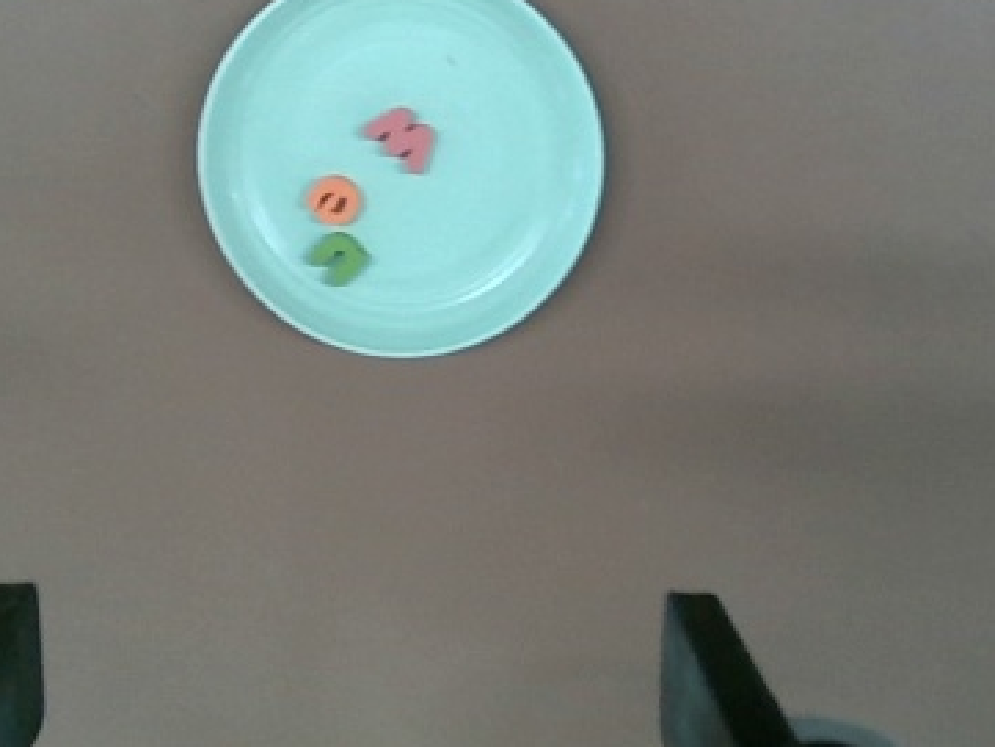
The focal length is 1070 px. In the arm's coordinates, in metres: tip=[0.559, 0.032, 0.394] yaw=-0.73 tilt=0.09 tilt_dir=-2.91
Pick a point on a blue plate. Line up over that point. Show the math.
Blue plate: pixel (469, 238)
Where the gripper would land: (441, 200)
Offset right in the picture ≈ 0.015 m
Offset up in the picture ≈ -0.019 m
Picture right, in the arm's axes = (cos(yaw), sin(yaw)) = (cos(-0.73), sin(-0.73)) = (0.745, -0.667)
Picture up, in the arm's axes = (-sin(yaw), cos(yaw)) = (0.667, 0.745)
Move = offset right * picture right + offset up * picture up = 0.015 * (0.745, -0.667) + (-0.019) * (0.667, 0.745) = (-0.001, -0.024) m
New position = tip + move = (0.559, 0.032) + (-0.001, -0.024) = (0.558, 0.008) m
Length of the move = sqrt((-0.001)^2 + (-0.024)^2) = 0.024 m
Already lined up (within 0.02 m)? 0.024 >= 0.02, so no
